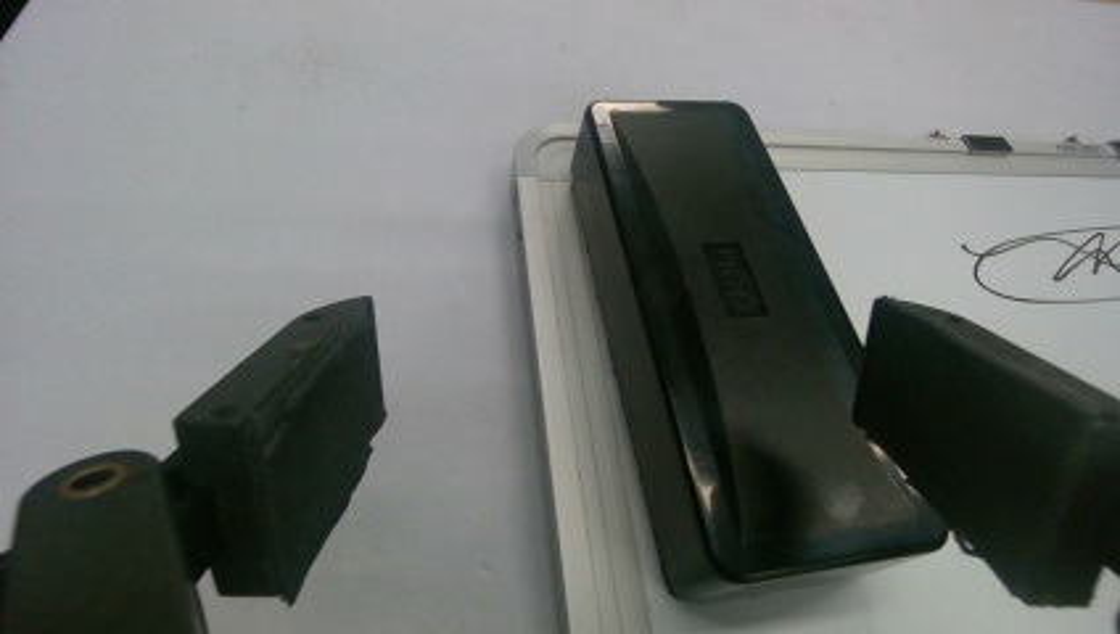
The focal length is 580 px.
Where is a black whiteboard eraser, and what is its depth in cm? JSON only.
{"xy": [783, 508], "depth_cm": 10.8}
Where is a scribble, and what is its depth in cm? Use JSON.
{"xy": [1086, 244], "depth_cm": 20.3}
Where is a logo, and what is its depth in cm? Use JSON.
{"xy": [730, 268], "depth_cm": 13.5}
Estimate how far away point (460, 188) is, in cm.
18.7
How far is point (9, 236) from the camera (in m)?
0.155
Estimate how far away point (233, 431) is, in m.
0.060
